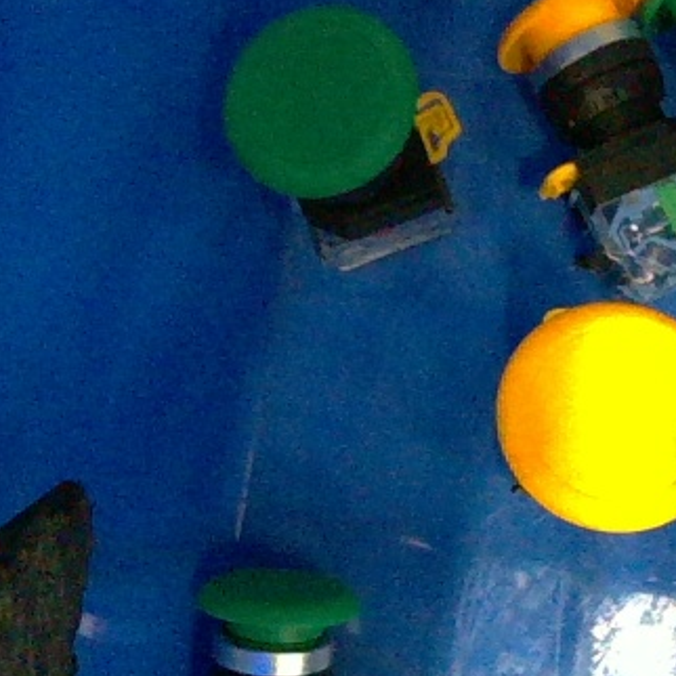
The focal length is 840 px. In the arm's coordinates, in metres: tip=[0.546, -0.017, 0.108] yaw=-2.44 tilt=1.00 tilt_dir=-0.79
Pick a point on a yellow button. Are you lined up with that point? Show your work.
Yellow button: pixel (616, 418)
Where the gripper would land if lowered straight down: (437, 630)
Error right in the picture ≈ 0.031 m
Error up in the picture ≈ 0.022 m
Picture right, in the arm's axes = (cos(yaw), sin(yaw)) = (cos(-2.44), sin(-2.44)) = (-0.764, -0.645)
Picture up, in the arm's axes = (-sin(yaw), cos(yaw)) = (0.645, -0.764)
Move = error right · picture right + error up · picture up = 0.031 · (-0.764, -0.645) + 0.022 · (0.645, -0.764) = (-0.009, -0.037) m
Target = tip + move = (0.546, -0.017) + (-0.009, -0.037) = (0.537, -0.054) m
Distance to move = √((-0.009)² + (-0.037)²) = 0.038 m
Lined up (within 0.02 m)? 0.038 ≥ 0.02, so no
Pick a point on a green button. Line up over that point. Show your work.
Green button: pixel (280, 622)
Where the gripper would land if lowered straight down: (437, 630)
Error right in the picture ≈ -0.034 m
Error up in the picture ≈ -0.001 m
Picture right, in the arm's axes = (cos(yaw), sin(yaw)) = (cos(-2.44), sin(-2.44)) = (-0.764, -0.645)
Picture up, in the arm's axes = (-sin(yaw), cos(yaw)) = (0.645, -0.764)
Move = error right · picture right + error up · picture up = -0.034 · (-0.764, -0.645) + (-0.001) · (0.645, -0.764) = (0.025, 0.023) m
Target = tip + move = (0.546, -0.017) + (0.025, 0.023) = (0.571, 0.006) m
Distance to move = √(0.025² + 0.023²) = 0.034 m
Already lined up (within 0.02 m)? 0.034 ≥ 0.02, so no
